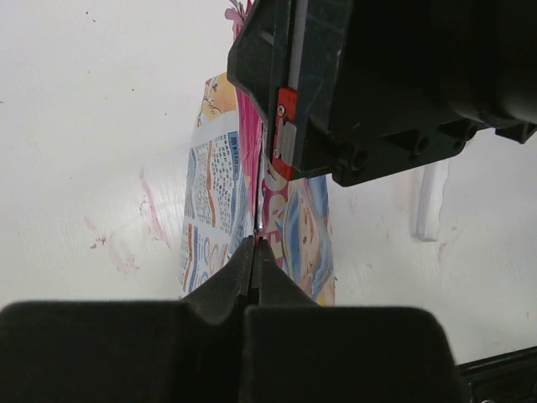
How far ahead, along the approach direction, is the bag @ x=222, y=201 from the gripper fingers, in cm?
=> 7.5 centimeters forward.
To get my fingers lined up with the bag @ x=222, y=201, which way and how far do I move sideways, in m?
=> That's 0.029 meters to the left.
